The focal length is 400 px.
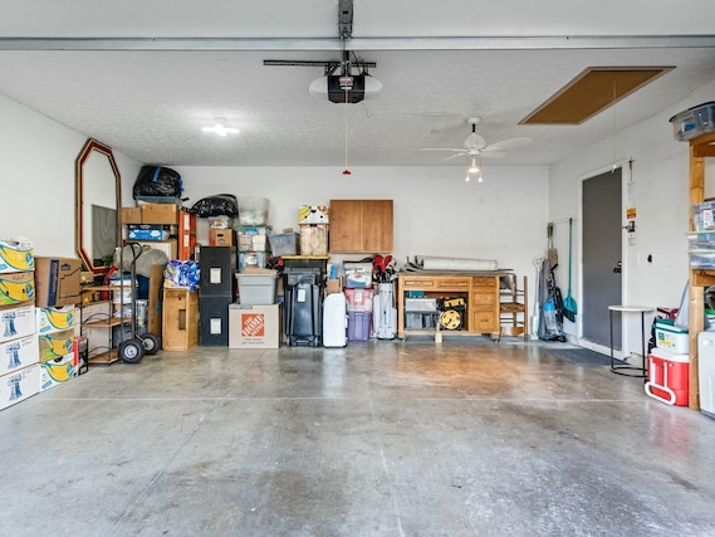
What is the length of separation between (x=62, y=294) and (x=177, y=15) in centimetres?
309

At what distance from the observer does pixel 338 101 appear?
3378 mm

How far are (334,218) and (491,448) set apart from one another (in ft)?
15.0

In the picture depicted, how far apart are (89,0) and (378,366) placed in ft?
13.7

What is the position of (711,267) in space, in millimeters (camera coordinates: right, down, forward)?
(2837, -9, 3308)

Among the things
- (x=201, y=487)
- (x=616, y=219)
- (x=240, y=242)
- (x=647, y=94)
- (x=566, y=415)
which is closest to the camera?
(x=201, y=487)

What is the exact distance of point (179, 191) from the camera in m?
6.57

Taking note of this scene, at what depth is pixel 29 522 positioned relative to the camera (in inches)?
73.8

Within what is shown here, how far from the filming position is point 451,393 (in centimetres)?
386

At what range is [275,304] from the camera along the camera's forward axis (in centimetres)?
583

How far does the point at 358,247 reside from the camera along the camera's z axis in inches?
260

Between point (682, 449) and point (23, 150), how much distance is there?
635 cm

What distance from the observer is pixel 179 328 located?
568cm

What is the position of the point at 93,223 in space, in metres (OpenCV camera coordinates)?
(-3.60, -0.61, 5.35)

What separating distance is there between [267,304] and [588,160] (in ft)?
16.6

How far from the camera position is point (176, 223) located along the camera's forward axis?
6.20 meters

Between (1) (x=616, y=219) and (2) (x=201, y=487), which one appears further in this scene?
(1) (x=616, y=219)

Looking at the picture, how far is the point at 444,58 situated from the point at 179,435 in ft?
11.6

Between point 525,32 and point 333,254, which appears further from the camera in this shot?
point 333,254

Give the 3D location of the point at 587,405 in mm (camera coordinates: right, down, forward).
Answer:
(1990, 1189, 3544)

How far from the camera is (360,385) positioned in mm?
4073

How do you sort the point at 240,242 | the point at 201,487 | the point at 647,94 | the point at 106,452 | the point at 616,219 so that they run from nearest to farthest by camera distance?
1. the point at 201,487
2. the point at 106,452
3. the point at 647,94
4. the point at 616,219
5. the point at 240,242

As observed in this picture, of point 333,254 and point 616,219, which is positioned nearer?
point 616,219
